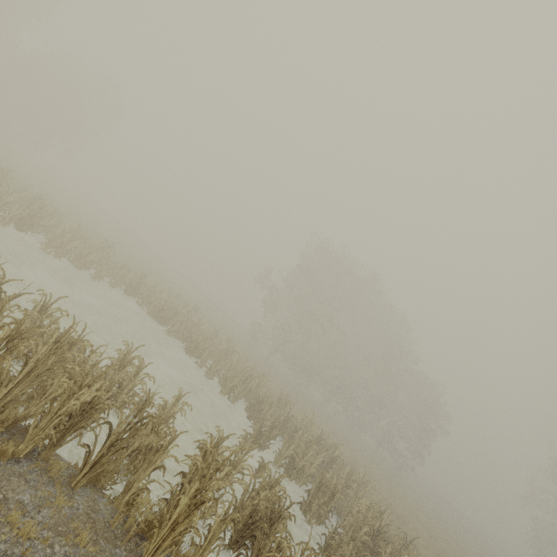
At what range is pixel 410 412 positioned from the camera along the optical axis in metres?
32.9

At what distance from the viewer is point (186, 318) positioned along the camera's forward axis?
18281 mm

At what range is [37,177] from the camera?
29375mm

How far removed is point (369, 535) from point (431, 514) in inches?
952

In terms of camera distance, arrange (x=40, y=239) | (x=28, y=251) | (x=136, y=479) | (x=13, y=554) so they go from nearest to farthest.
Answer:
(x=13, y=554), (x=136, y=479), (x=28, y=251), (x=40, y=239)

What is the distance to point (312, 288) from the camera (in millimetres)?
30141

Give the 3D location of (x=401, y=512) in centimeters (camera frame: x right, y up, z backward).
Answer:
(807, -1531, -1825)

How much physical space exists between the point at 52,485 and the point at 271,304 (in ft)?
97.6

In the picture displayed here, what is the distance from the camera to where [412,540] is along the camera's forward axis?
10.8 m

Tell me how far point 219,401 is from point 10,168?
25.7 m

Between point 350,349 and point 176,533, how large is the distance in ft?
110

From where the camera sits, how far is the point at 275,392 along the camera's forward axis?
72.1ft

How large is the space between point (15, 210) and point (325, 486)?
1851 cm

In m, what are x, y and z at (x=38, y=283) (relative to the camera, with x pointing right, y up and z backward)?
(-10.35, -0.21, -12.02)

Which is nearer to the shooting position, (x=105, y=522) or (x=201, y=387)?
(x=105, y=522)

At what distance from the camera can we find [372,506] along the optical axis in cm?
1140

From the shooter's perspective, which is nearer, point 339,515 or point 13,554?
point 13,554

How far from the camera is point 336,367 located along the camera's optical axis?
33.8m

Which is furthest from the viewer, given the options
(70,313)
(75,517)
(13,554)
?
(70,313)

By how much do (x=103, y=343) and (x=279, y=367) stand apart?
32768 millimetres

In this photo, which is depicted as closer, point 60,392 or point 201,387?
point 60,392
